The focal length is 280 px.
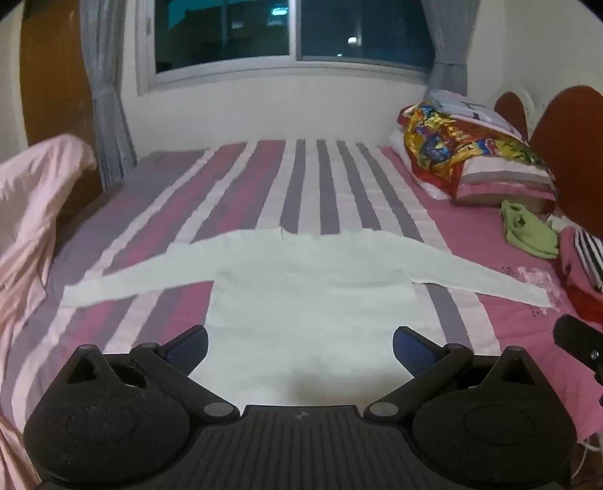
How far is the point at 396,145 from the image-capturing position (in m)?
1.174

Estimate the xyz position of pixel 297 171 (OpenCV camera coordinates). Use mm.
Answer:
(-18, -341, 1027)

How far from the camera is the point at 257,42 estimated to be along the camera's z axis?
1.144m

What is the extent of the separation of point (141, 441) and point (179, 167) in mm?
1287

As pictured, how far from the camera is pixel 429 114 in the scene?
944 mm

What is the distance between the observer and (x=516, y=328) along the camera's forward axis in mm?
416

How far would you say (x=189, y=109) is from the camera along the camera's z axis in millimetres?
1280

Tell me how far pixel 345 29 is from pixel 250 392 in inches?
64.00

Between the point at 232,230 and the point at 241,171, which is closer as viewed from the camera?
the point at 232,230

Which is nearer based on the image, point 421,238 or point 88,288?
point 88,288

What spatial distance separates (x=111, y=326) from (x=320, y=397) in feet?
1.282

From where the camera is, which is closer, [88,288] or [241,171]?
[88,288]

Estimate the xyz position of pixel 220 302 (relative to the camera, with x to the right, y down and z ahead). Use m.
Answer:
(-0.143, 0.071, 0.479)

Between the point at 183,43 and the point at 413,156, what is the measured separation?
1354mm

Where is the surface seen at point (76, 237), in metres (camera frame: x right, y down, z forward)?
(-0.701, -0.076, 0.670)

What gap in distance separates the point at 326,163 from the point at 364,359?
88.2 cm

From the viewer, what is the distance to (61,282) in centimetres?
51.7

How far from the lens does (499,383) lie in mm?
62

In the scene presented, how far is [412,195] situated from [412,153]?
213 millimetres

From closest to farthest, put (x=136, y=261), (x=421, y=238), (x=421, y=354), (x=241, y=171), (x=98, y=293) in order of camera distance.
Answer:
(x=421, y=354) → (x=98, y=293) → (x=136, y=261) → (x=421, y=238) → (x=241, y=171)

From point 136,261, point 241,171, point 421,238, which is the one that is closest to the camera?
point 136,261

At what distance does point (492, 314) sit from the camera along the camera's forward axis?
44.8 cm

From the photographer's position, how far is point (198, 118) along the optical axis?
131.2cm
